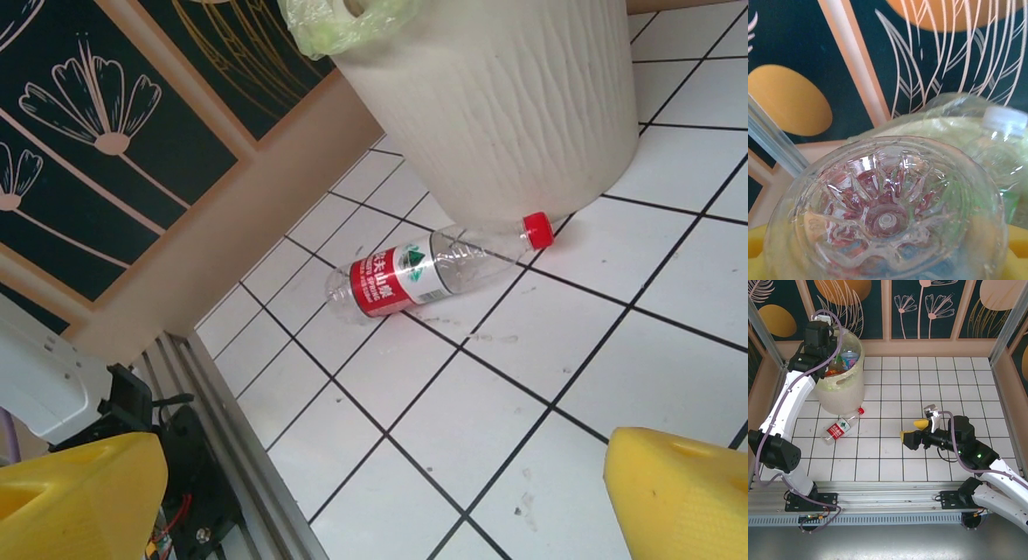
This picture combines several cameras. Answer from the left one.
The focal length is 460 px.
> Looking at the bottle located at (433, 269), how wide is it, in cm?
Around 6.3 cm
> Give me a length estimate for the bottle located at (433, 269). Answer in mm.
Around 223 mm
